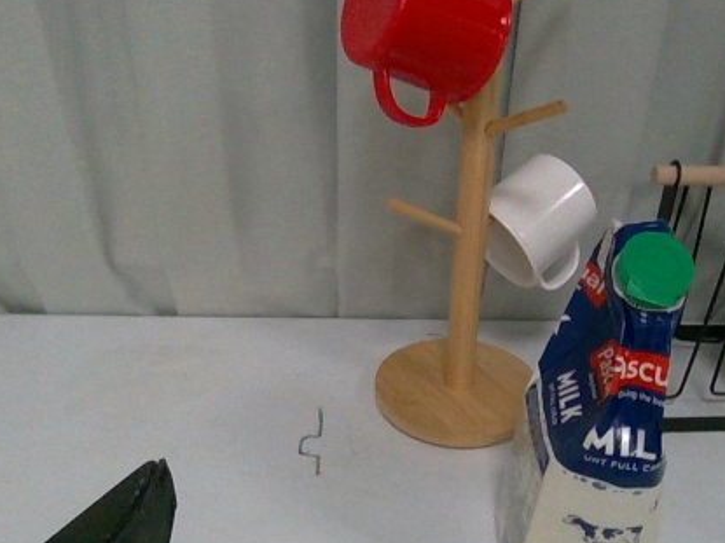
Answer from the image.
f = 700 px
is the surface at [44, 507] further away than 90 cm from cam
Yes or no?
=> no
Along the viewing direction, how far away is the surface at [88, 124]? In cm, please. Digits only.
=> 51.5
how far away is the surface at [332, 390] from the camera in this shot
In cm, please. Digits only.
=> 53.3
